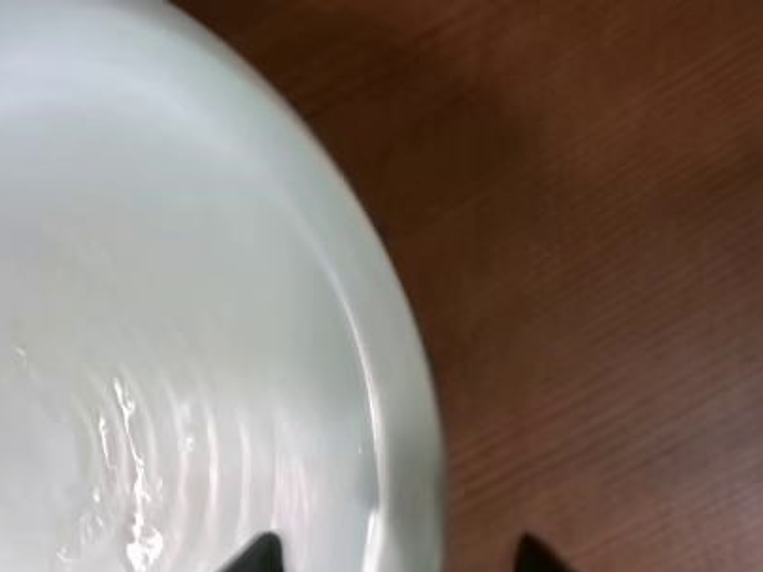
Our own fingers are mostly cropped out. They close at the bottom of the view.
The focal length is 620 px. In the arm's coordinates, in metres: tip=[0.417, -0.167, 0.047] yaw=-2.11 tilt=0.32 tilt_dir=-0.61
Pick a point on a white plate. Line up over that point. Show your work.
White plate: at (116, 378)
Where the gripper would land: (394, 466)
Offset right in the picture: about -0.063 m
Offset up in the picture: about 0.020 m
Picture right, in the arm's axes = (cos(yaw), sin(yaw)) = (cos(-2.11), sin(-2.11)) = (-0.513, -0.858)
Picture up, in the arm's axes = (-sin(yaw), cos(yaw)) = (0.858, -0.513)
Move = offset right * picture right + offset up * picture up = -0.063 * (-0.513, -0.858) + 0.020 * (0.858, -0.513) = (0.049, 0.044) m
New position = tip + move = (0.417, -0.167) + (0.049, 0.044) = (0.466, -0.123) m
Distance to move = sqrt(0.049^2 + 0.044^2) = 0.066 m
Lined up already (within 0.02 m)? 0.066 >= 0.02, so no
